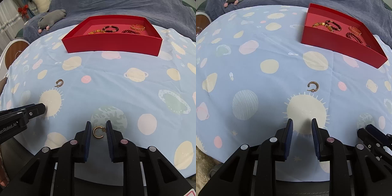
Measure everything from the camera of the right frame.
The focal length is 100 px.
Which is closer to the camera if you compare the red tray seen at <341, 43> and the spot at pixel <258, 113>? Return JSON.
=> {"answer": "spot at pixel <258, 113>"}
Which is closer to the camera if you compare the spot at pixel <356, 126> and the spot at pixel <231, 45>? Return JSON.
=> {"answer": "spot at pixel <356, 126>"}
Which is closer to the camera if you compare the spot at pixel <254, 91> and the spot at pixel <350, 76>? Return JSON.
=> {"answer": "spot at pixel <254, 91>"}
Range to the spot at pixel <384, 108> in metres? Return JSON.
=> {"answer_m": 0.158}
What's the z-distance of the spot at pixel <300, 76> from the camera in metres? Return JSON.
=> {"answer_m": 0.165}
